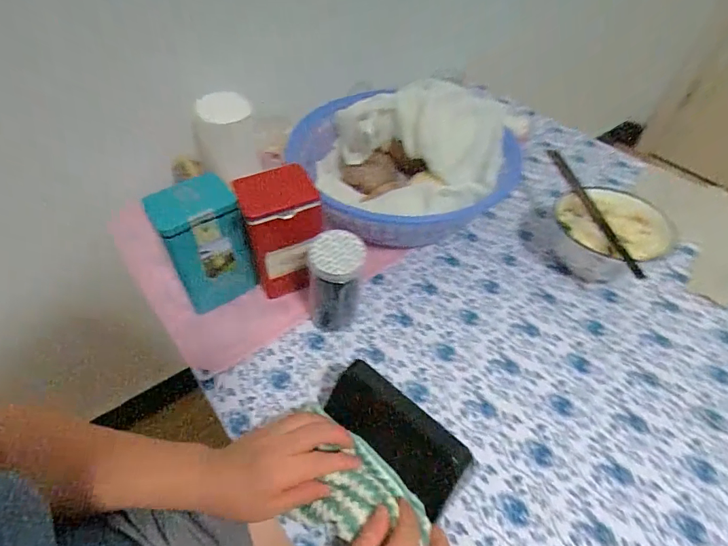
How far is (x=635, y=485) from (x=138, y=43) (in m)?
0.709

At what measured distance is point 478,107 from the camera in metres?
0.583

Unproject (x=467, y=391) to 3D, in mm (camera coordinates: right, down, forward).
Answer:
(111, 128, 453)

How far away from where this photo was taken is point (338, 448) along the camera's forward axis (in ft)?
1.199

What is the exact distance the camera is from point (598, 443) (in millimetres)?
421

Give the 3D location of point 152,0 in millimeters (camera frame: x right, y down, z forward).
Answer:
(-219, -282, 423)

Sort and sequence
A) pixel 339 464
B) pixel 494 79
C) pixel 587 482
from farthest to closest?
pixel 494 79, pixel 587 482, pixel 339 464

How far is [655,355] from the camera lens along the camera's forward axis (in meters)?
0.491

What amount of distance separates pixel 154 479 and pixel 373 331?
265 millimetres

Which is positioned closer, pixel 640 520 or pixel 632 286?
pixel 640 520

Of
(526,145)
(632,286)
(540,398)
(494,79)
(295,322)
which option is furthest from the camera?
(494,79)

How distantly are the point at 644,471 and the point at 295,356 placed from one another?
14.31 inches

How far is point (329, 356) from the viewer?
0.471 m

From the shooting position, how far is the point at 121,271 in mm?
593

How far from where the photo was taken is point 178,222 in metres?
0.410

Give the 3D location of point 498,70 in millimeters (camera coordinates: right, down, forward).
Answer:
(297, -448, 932)

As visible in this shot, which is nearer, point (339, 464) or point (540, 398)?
point (339, 464)

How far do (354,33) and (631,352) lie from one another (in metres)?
0.514

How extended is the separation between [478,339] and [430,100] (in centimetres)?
32.3

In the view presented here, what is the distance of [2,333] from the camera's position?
558 mm

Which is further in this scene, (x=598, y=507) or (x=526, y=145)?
(x=526, y=145)

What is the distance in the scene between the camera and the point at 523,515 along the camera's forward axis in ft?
1.231

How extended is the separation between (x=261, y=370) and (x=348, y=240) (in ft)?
0.581
